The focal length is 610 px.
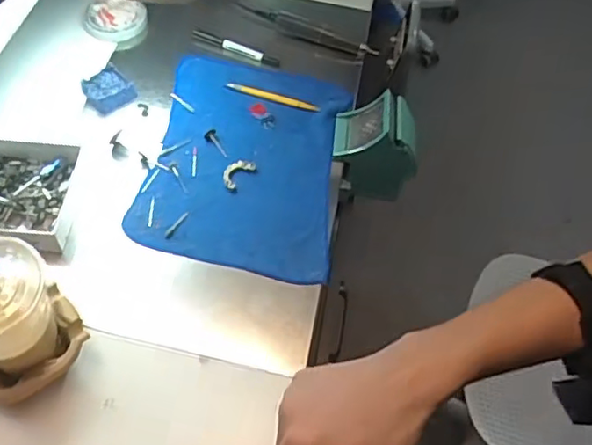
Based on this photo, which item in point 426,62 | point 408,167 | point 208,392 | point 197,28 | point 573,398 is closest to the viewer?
point 573,398

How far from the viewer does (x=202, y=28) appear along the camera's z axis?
904 mm

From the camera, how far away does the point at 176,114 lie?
0.841 metres

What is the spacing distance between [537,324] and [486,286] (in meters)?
0.748

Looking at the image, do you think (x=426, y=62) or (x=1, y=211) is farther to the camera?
(x=426, y=62)

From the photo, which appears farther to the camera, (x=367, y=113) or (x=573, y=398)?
(x=367, y=113)

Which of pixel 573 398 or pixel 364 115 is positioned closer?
pixel 573 398

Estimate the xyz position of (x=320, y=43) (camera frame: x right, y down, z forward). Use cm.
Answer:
(3.8, -28.0, 93.8)

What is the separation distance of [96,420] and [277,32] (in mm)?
613

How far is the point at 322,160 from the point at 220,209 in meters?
0.159

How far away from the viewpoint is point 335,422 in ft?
1.320

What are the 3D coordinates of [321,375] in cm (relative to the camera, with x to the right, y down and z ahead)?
(1.8, 10.7, 44.5)

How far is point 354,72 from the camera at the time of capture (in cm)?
95.6

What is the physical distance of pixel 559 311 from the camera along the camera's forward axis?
0.452 meters

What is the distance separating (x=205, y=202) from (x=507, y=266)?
663 millimetres

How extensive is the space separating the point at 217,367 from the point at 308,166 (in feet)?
0.963

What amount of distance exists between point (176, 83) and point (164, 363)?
41.6 centimetres

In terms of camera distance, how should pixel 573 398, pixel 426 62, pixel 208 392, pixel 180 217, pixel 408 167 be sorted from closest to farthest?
pixel 573 398 → pixel 208 392 → pixel 180 217 → pixel 408 167 → pixel 426 62

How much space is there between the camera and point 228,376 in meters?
0.653

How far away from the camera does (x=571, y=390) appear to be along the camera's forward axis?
45.9cm

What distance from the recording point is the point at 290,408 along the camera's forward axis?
1.384 feet

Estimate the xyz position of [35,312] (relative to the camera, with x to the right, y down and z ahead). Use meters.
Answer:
(-0.245, 0.084, 0.565)

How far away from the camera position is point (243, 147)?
81.4 centimetres
